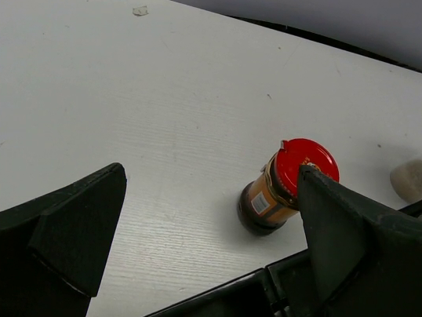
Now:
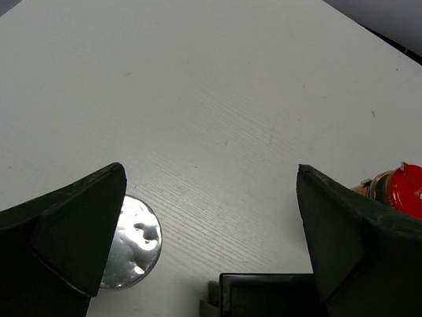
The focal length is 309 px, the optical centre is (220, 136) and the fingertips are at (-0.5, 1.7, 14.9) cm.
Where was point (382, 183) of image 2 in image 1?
[273, 166]
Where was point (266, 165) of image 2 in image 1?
[176, 183]
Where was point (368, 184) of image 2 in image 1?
[264, 170]
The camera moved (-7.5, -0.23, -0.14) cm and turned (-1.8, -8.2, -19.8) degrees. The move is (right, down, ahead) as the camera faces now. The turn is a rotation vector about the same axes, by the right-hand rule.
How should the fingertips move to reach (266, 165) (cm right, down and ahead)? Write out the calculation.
Same point in image 1: (176, 183)
Lens distortion: small
Without the rotation = (176, 183) rotated by (1.8, 8.2, 19.8) degrees = (208, 163)
Parallax in x = 208 - 266 = -58 px
Pixels from centre = 208 - 220 = -12 px
Depth = (focal length * move right - pixels from centre * move ahead) / parallax = (309 * (-7.5) - (-12) * (-0.14)) / (-58) = (-2317.5 - 1.68) / (-58) = -2319.18 / (-58) = 40.0 cm
Right of the camera = (x - centre x) * depth / focal length = (266 - 220) * 40.0 / 309 = 6.0 cm
Down from the camera = (y - centre y) * depth / focal length = (165 - 136) * 40.0 / 309 = 3.8 cm
From the fingertips = (right, down, depth) - fingertips = (6.0, 3.8, 40.0) - (-0.5, 1.7, 14.9) = (6.5, 2.1, 25.1) cm
If I closed now, would that point be between the fingertips? no
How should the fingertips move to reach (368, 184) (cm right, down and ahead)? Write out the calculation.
Same point in image 1: (264, 170)
Lens distortion: small
Without the rotation = (264, 170) rotated by (1.8, 8.2, 19.8) degrees = (296, 182)
Parallax in x = 296 - 368 = -72 px
Pixels from centre = 296 - 220 = 76 px
Depth = (focal length * move right - pixels from centre * move ahead) / parallax = (309 * (-7.5) - 76 * (-0.14)) / (-72) = (-2317.5 - (-10.64)) / (-72) = -2306.86 / (-72) = 32.0 cm
Right of the camera = (x - centre x) * depth / focal length = (368 - 220) * 32.0 / 309 = 15.3 cm
Down from the camera = (y - centre y) * depth / focal length = (184 - 136) * 32.0 / 309 = 5.0 cm
From the fingertips = (right, down, depth) - fingertips = (15.3, 5.0, 32.0) - (-0.5, 1.7, 14.9) = (15.8, 3.3, 17.1) cm
If I closed now, would that point be between the fingertips? no
